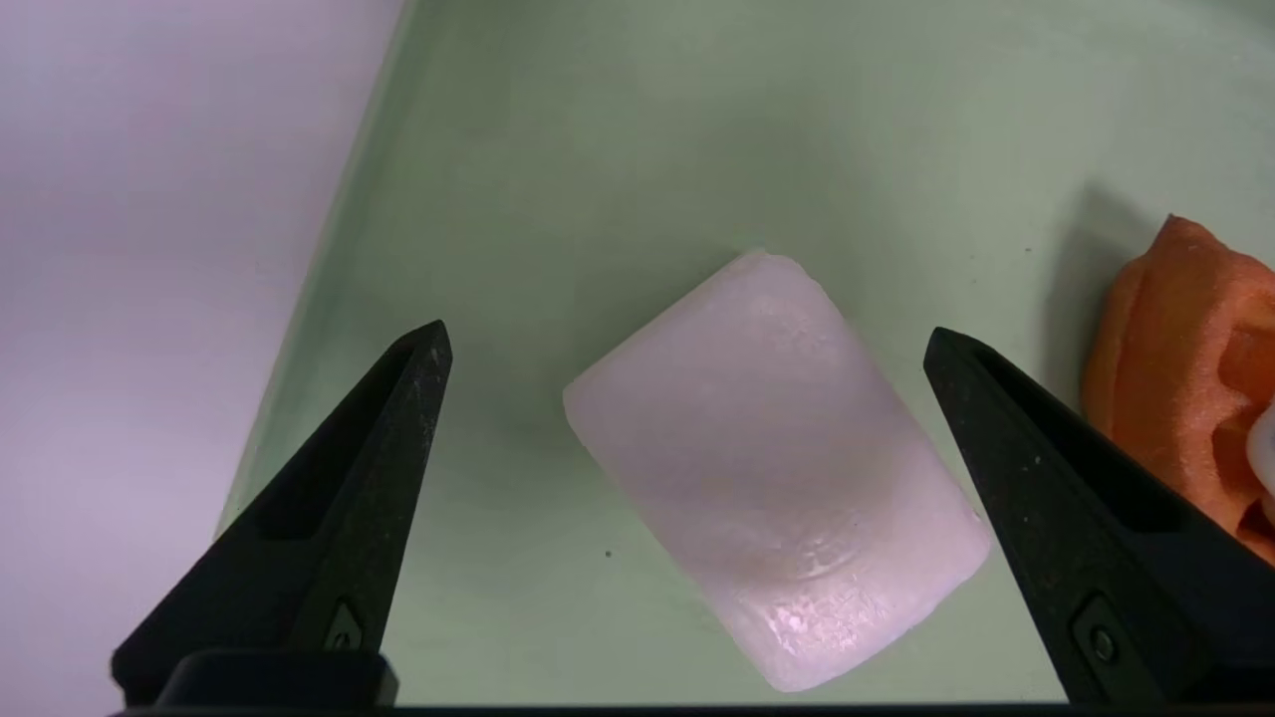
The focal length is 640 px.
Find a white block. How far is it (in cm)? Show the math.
Location: (745, 426)
Edge pixels: (662, 314), (903, 632)
Span in the image = √((903 - 662)² + (632 - 314)²) = 399 px
Actual span ≈ 8.7 cm
Depth = focal length × actual span / span in the image = 640 × 8.7 / 399 = 14.0 cm
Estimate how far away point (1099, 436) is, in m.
0.088
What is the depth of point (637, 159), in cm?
15.5
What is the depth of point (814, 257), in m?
0.157
